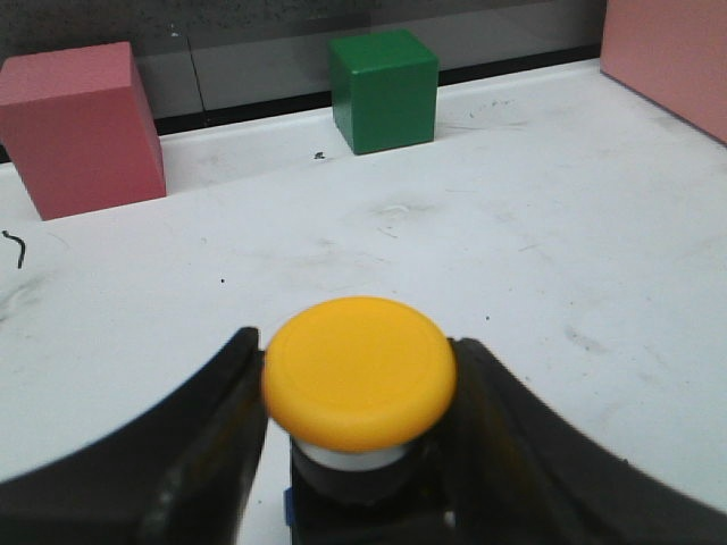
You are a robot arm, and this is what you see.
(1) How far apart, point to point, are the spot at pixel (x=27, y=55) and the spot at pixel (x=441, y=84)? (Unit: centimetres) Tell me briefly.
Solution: 25 cm
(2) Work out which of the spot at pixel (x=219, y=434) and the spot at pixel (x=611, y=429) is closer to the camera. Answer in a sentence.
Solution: That's the spot at pixel (x=219, y=434).
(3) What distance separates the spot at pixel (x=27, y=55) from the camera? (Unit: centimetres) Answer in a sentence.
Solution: I'd estimate 29 cm.
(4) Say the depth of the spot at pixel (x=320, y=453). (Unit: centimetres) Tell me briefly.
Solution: 10 cm from the camera.
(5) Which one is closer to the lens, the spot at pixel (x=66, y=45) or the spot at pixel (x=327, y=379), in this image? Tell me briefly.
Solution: The spot at pixel (x=327, y=379), I think.
